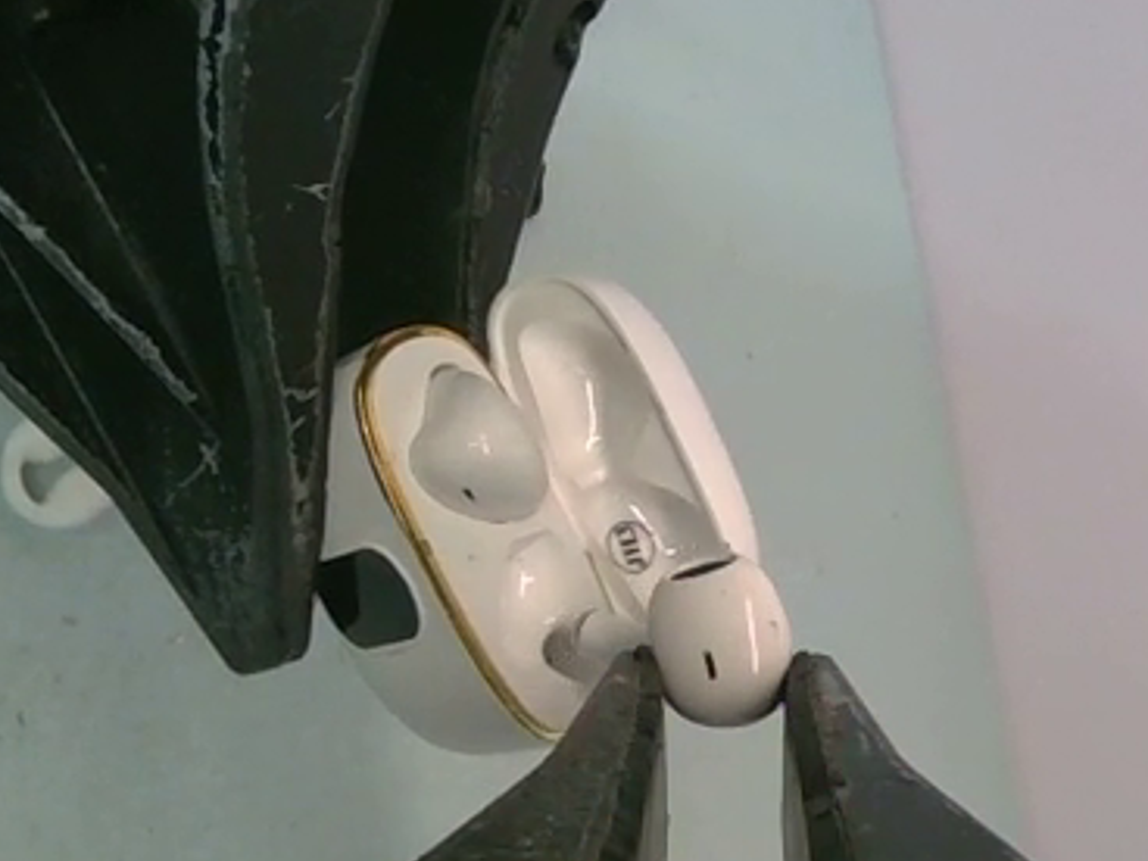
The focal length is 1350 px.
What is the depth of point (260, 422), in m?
0.144
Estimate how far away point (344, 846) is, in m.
0.371
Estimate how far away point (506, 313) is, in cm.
16.3
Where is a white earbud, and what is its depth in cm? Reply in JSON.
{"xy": [472, 453], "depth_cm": 15.1}
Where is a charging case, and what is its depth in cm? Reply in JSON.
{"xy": [447, 584], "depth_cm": 15.1}
